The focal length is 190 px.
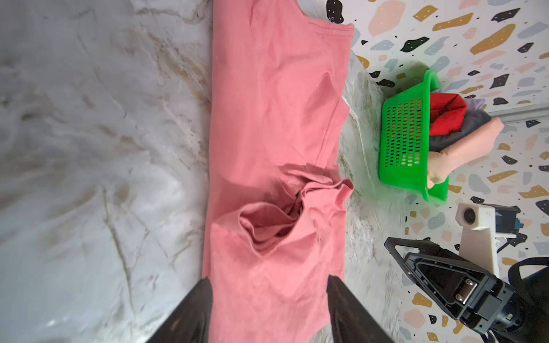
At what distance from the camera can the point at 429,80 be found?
1.245ft

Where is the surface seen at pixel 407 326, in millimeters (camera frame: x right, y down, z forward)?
(463, 465, 648)

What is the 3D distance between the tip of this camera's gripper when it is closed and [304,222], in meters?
0.108

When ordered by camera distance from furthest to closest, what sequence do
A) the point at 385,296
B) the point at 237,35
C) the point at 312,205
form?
the point at 385,296 → the point at 312,205 → the point at 237,35

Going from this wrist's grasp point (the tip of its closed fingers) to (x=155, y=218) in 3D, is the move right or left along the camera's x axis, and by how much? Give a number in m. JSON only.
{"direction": "left", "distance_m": 0.088}

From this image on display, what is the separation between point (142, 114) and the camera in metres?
0.141

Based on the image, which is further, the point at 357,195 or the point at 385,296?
the point at 385,296

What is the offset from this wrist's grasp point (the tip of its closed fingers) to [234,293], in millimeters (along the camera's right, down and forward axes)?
(-30, 40, 70)

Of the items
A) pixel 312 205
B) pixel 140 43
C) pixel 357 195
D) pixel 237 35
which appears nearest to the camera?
pixel 140 43

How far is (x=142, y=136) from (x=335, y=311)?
15.8 centimetres

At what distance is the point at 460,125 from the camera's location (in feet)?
1.276

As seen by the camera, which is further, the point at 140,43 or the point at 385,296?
the point at 385,296

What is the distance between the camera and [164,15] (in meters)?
0.150

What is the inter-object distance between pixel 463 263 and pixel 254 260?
25.7 centimetres

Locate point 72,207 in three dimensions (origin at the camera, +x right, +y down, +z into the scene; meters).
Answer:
(-0.121, 0.016, 0.118)

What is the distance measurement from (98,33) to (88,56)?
1.6 cm

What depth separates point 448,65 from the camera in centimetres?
41.2

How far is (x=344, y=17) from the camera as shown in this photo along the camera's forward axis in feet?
1.091

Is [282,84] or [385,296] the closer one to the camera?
[282,84]

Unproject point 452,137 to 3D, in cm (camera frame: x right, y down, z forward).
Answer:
(37.2, -8.1, 39.4)

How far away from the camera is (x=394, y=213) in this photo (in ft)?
1.809

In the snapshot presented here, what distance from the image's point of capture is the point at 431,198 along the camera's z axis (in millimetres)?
412

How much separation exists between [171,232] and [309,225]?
13.1 centimetres

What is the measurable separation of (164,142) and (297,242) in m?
0.152

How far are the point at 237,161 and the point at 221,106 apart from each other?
0.152 feet

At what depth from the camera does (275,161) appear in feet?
0.692

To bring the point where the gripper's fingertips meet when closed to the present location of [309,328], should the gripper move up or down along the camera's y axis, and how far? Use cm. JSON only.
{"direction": "down", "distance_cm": 12.4}
